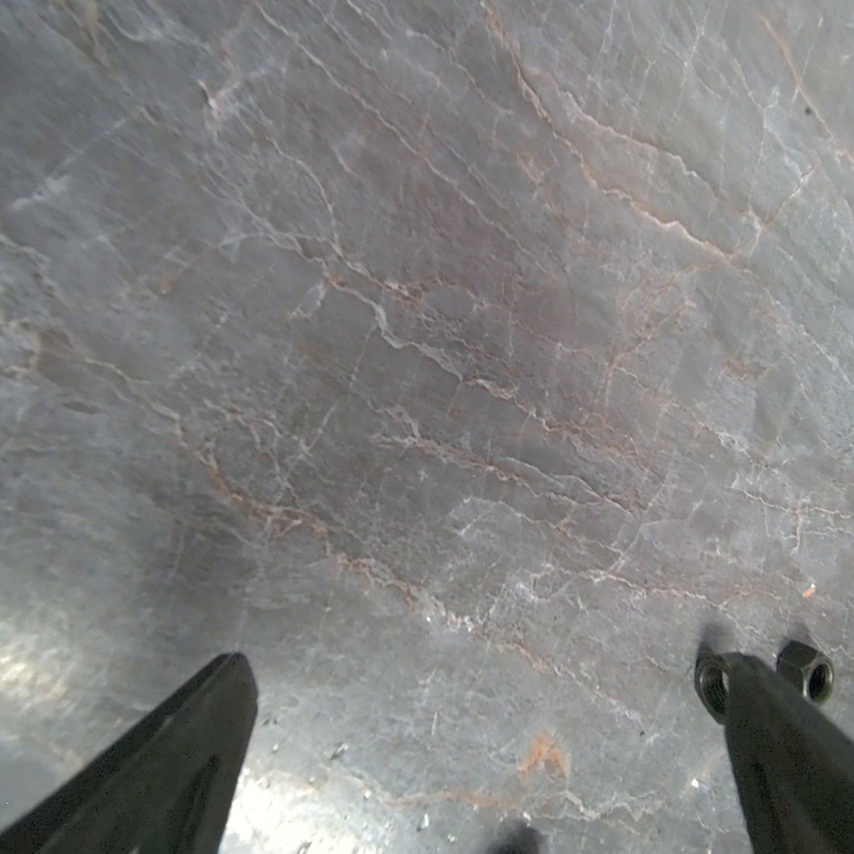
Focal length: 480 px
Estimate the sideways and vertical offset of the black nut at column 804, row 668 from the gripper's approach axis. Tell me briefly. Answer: The gripper should go 13.1 centimetres right and 8.5 centimetres down.
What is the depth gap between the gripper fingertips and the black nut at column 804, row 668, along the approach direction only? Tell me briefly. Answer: Estimated 6.6 centimetres.
